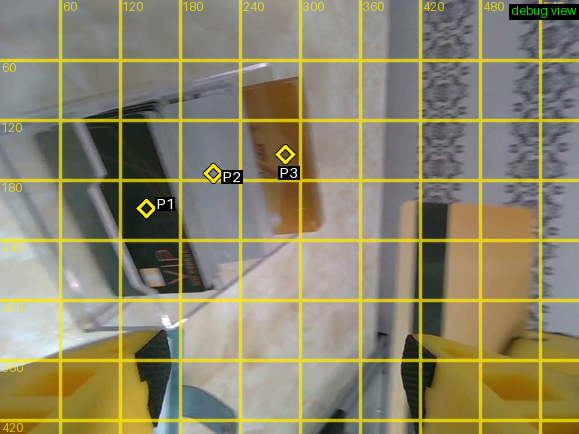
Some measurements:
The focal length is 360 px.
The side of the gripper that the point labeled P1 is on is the left.
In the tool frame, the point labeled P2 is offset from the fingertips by 1.4 in to the left, 0.7 in up and 3.7 in forward.
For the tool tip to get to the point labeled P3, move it 0.0 in to the left, 0.8 in up and 4.7 in forward.
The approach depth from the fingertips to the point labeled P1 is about 2.7 in.
